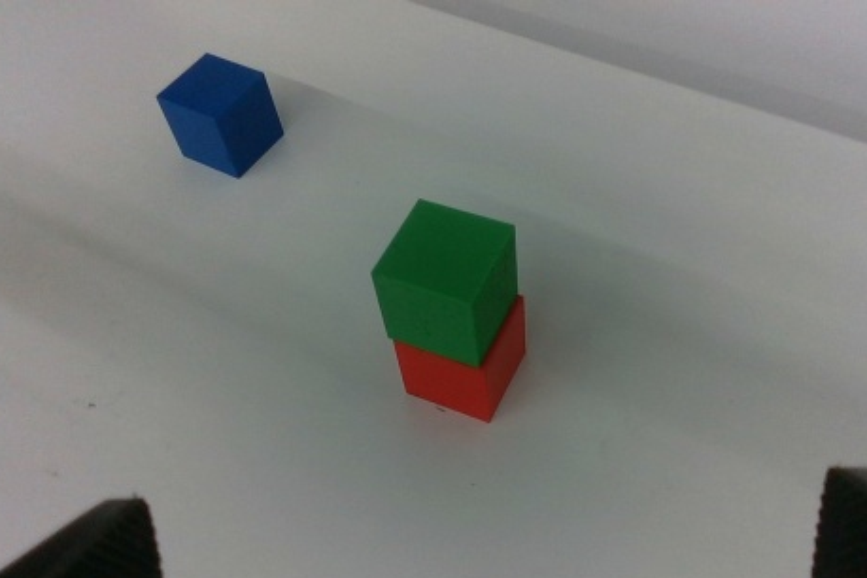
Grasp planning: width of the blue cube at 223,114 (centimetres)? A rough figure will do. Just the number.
7
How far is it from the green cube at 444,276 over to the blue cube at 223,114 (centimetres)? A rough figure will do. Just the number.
24
